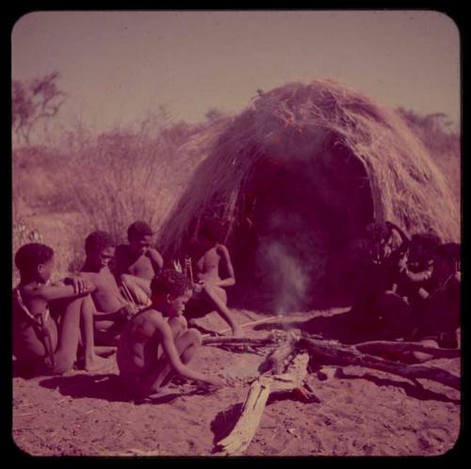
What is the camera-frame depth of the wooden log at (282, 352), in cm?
378.5
